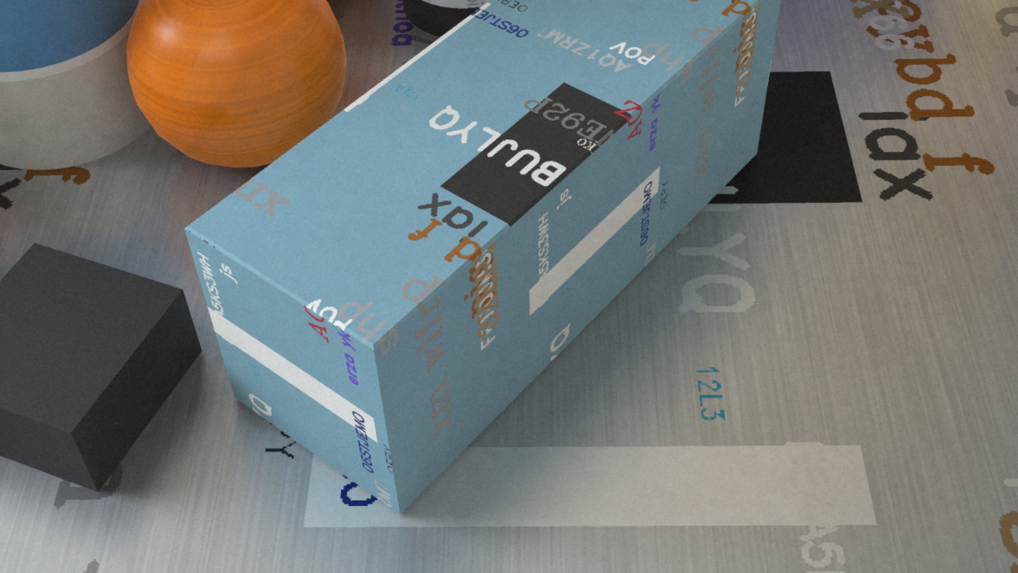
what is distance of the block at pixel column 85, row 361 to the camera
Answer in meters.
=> 0.366 metres.
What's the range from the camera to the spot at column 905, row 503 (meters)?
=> 0.361 metres.
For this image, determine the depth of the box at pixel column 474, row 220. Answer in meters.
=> 0.336 metres.
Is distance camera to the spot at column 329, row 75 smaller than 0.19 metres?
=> No.
